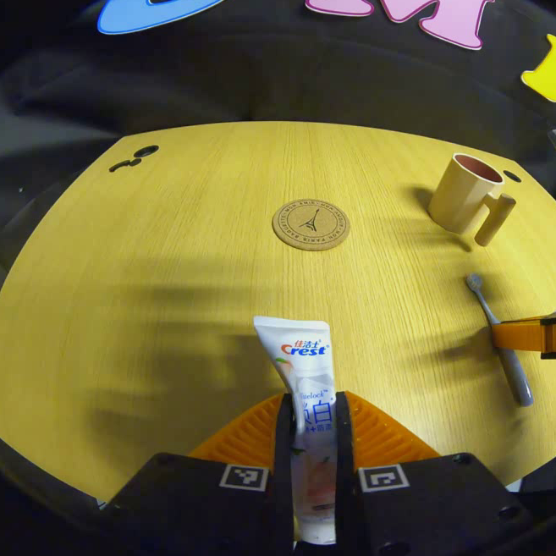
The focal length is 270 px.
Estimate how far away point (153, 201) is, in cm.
32.1
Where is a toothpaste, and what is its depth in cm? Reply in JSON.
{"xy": [295, 341], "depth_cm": 13.1}
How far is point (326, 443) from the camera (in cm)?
10.4
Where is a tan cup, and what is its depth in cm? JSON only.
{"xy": [472, 182], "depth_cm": 26.6}
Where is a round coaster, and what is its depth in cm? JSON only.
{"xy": [311, 224], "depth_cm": 31.9}
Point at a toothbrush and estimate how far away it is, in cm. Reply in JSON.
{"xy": [509, 362], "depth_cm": 21.7}
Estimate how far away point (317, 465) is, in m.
0.09
